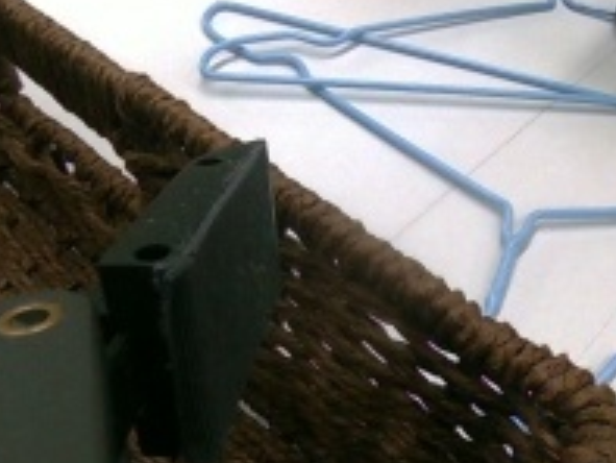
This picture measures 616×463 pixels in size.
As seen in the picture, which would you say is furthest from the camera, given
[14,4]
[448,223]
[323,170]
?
[323,170]

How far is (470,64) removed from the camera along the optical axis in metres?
0.363

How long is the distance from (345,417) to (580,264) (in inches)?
5.73

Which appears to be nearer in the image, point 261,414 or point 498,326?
point 498,326

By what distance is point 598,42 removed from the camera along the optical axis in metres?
0.378

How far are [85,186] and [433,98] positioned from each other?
0.602 feet

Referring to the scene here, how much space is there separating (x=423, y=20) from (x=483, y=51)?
1.63 inches

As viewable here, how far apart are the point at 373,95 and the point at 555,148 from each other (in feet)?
0.316

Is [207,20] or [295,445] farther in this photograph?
[207,20]

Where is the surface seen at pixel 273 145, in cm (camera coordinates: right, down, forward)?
(-1.5, -4.0, 32.9)

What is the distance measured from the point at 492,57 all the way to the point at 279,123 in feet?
0.420

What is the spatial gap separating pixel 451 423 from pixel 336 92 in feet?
0.777

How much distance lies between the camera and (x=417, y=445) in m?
0.160

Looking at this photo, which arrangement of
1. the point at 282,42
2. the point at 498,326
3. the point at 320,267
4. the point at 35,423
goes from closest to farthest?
1. the point at 35,423
2. the point at 498,326
3. the point at 320,267
4. the point at 282,42

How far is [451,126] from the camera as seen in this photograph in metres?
0.335

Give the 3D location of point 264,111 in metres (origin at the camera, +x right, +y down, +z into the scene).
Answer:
(-0.020, -0.059, 0.345)

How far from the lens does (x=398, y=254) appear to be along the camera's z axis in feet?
0.448

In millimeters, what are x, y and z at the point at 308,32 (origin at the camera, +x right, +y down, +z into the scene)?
(2, -111, 389)

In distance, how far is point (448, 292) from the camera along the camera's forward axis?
130 millimetres

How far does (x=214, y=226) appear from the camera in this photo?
3.56 inches

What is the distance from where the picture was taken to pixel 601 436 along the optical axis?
107mm

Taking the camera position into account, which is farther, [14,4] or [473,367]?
[14,4]

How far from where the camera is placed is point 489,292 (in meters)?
0.267
